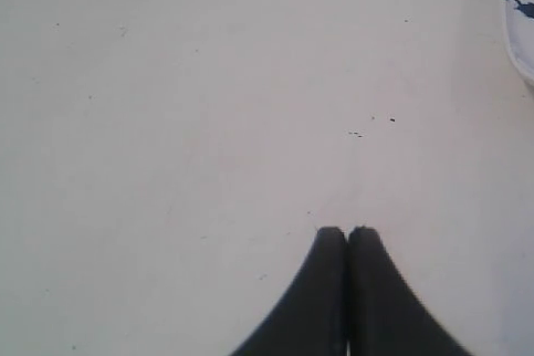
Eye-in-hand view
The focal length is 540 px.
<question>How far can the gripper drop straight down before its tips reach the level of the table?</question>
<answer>0.119 m</answer>
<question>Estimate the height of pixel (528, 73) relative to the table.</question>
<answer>0.026 m</answer>
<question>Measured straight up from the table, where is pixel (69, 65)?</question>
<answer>0.000 m</answer>
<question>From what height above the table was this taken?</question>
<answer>0.224 m</answer>
